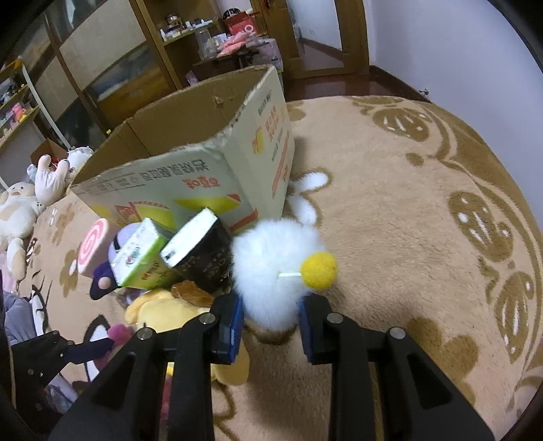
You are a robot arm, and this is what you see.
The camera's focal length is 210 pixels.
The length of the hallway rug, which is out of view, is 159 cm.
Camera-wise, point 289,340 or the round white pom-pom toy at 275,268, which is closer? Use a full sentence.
Of the round white pom-pom toy at 275,268 and point 289,340, the one nearer the lens is the round white pom-pom toy at 275,268.
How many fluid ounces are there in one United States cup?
Eight fluid ounces.
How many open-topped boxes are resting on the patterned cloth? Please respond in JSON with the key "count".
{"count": 1}
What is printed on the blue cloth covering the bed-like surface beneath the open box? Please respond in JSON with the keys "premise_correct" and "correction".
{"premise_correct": false, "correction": "The cloth is not blue; it is tan with a brown spotted pattern."}
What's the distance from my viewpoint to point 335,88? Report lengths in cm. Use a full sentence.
Point 335,88 appears at a camera distance of 133 centimeters.
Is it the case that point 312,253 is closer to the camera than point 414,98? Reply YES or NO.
YES
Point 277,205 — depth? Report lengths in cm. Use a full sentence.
Point 277,205 has a depth from the camera of 18 centimeters.
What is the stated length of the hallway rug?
The stated length of the hallway rug is 159 cm.
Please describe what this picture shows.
A black gripper is positioned near a fluffy white object with a yellow part, beside an open box and a pile of assorted items on a patterned cloth.
